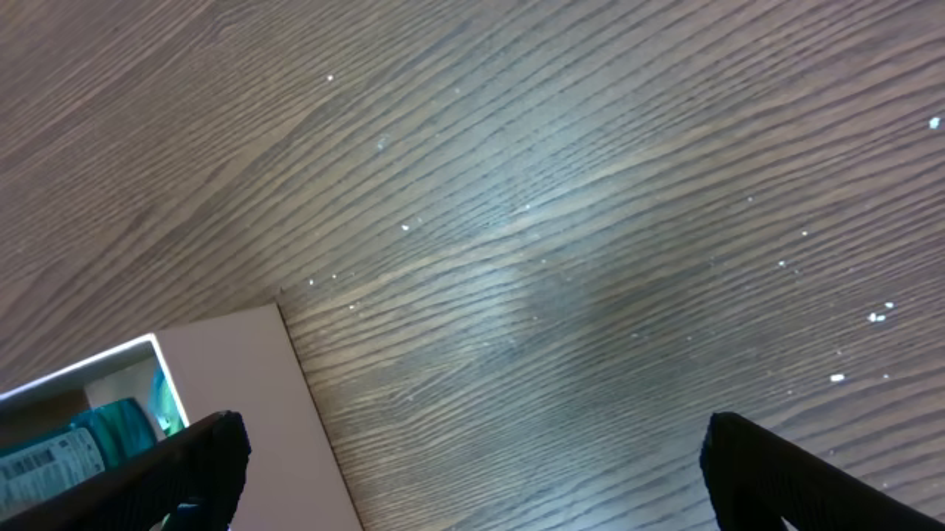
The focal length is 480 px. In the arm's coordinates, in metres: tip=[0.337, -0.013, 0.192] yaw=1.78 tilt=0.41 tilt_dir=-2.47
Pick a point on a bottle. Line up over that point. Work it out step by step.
Bottle: at (107, 435)
Going straight down, the gripper lands at: (531, 299)
Gap right in the picture ≈ -0.286 m
Gap up in the picture ≈ -0.101 m
Picture right, in the arm's axes = (cos(yaw), sin(yaw)) = (cos(1.78), sin(1.78)) = (-0.208, 0.978)
Picture up, in the arm's axes = (-sin(yaw), cos(yaw)) = (-0.978, -0.208)
Move = gap right × picture right + gap up × picture up = -0.286 × (-0.208, 0.978) + (-0.101) × (-0.978, -0.208) = (0.158, -0.259) m
New position = tip + move = (0.337, -0.013) + (0.158, -0.259) = (0.495, -0.272) m
Distance to move = √(0.158² + (-0.259)²) = 0.303 m
Lined up to begin with (within 0.02 m)? 0.303 ≥ 0.02, so no
